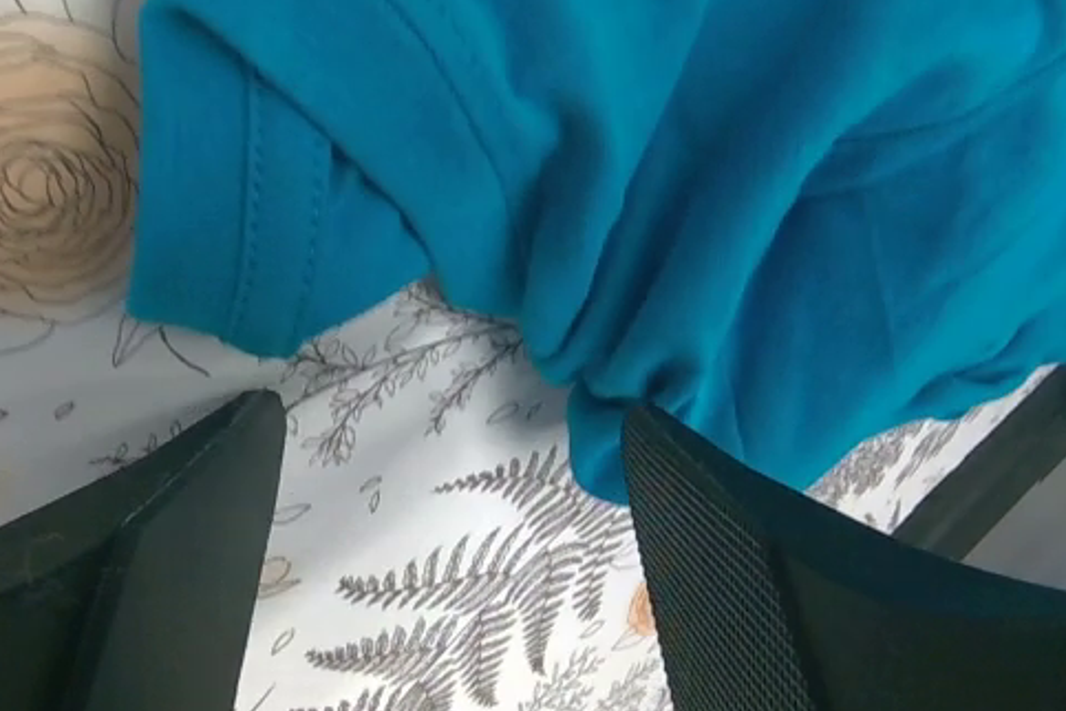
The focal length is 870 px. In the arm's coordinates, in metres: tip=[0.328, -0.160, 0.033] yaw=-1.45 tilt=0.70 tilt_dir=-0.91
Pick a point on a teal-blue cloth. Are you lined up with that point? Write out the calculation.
Teal-blue cloth: pixel (758, 85)
Where the gripper would land if lowered straight down: (385, 360)
Gap right in the picture ~ 0.041 m
Gap up in the picture ~ 0.055 m
Picture right, in the arm's axes = (cos(yaw), sin(yaw)) = (cos(-1.45), sin(-1.45)) = (0.121, -0.993)
Picture up, in the arm's axes = (-sin(yaw), cos(yaw)) = (0.993, 0.121)
Move = gap right * picture right + gap up * picture up = 0.041 * (0.121, -0.993) + 0.055 * (0.993, 0.121) = (0.060, -0.034) m
Goal = tip + move = (0.328, -0.160) + (0.060, -0.034) = (0.388, -0.194) m
Length of the move = sqrt(0.060**2 + (-0.034)**2) = 0.069 m
Lined up (within 0.02 m)? 0.069 >= 0.02, so no
